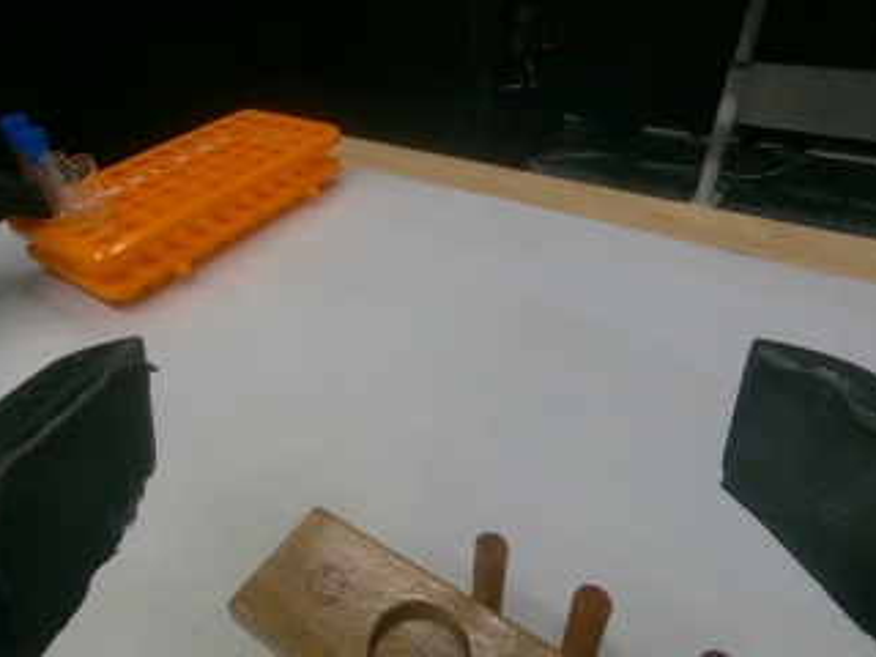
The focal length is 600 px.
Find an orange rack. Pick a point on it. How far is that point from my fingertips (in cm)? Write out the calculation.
Where the fingertips would meet: pixel (423, 362), depth: about 11.2 cm
Orange rack: pixel (206, 184), depth: about 43.9 cm
Ahead = object depth - fingertip depth = 43.9 - 11.2 = 32.7 cm
Right of the fingertips: about -13.5 cm
Down from the fingertips: about -11.2 cm
Straight-line distance = sqrt(ahead^2 + right^2 + down^2) = sqrt(32.7^2 + (-13.5)^2 + (-11.2)^2) = 37.1 cm
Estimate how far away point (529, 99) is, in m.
1.86
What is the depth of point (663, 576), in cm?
22.8
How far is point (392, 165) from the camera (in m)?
0.58
